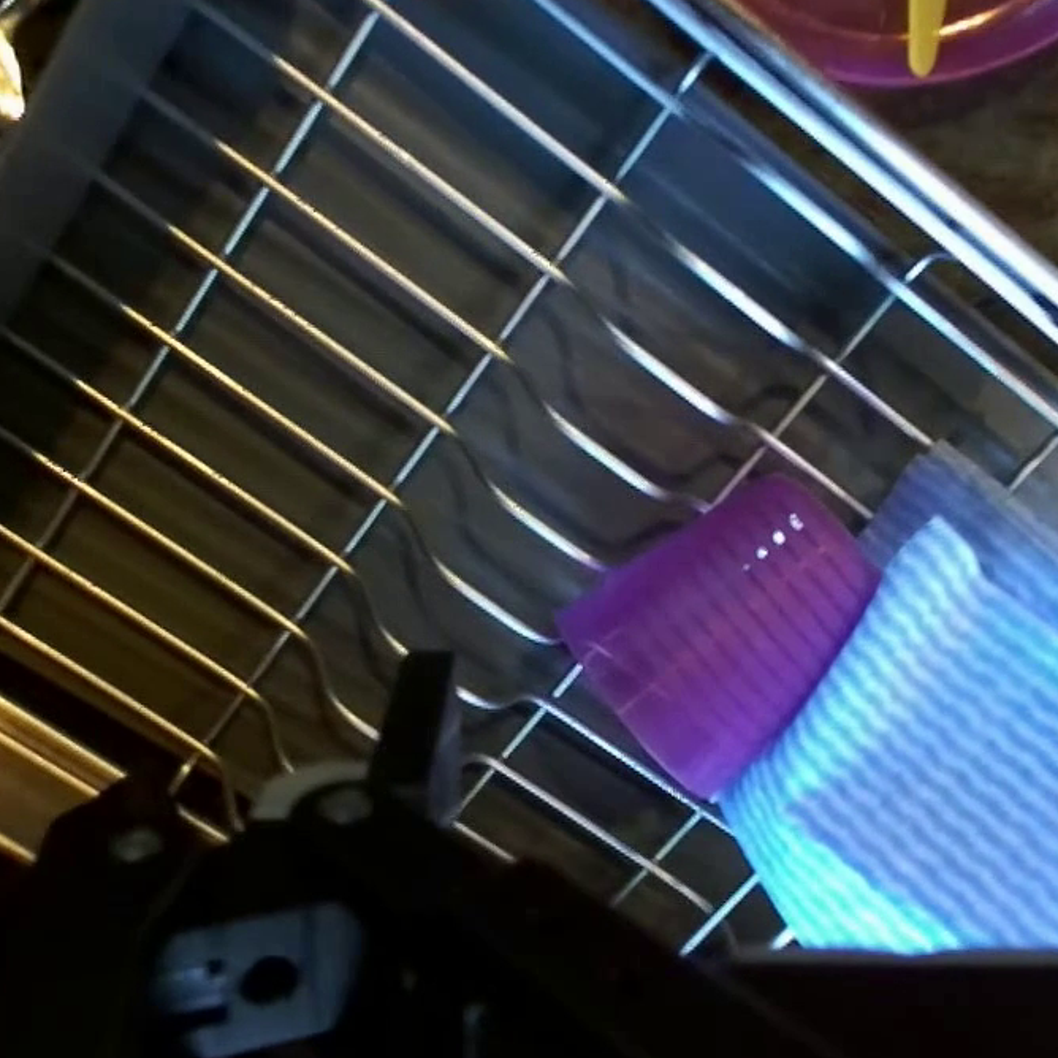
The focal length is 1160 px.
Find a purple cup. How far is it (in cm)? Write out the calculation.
Position in the image: (704, 635)
Edges: (621, 718), (840, 525)
Apparent size = sqrt((840 - 621)^2 + (718 - 525)^2) = 292 px
Real size: about 8.4 cm
Depth = focal length * real size / apparent size = 1160 * 8.4 / 292 = 33.4 cm
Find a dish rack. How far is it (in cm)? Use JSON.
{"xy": [436, 271], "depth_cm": 37.3}
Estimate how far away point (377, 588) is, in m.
0.414
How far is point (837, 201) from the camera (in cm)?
35.9
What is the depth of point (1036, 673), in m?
0.326
